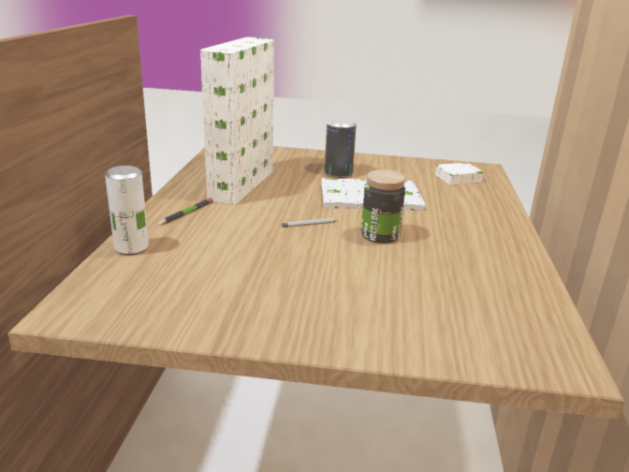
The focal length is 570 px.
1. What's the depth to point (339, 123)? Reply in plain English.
The depth is 124.3 cm.
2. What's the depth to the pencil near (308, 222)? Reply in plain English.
The depth is 104.8 cm.
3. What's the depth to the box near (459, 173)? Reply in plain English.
The depth is 126.9 cm.
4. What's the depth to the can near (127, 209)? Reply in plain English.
The depth is 88.4 cm.
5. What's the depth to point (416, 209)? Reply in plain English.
The depth is 113.4 cm.
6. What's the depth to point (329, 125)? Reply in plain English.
The depth is 124.5 cm.
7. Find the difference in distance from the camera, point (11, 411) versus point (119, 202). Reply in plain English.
16.9 cm more distance.
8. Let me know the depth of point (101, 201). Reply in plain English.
Looks like 131.3 cm.
